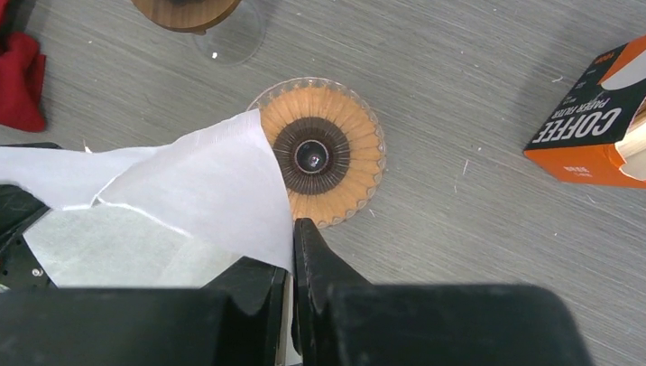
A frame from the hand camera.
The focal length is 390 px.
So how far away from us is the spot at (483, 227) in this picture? 44.3 cm
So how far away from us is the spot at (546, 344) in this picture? 3.2 cm
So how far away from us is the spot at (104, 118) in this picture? 43.8 cm
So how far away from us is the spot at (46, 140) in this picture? 43.9 cm
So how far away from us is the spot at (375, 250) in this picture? 44.3 cm
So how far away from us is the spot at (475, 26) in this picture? 43.6 cm
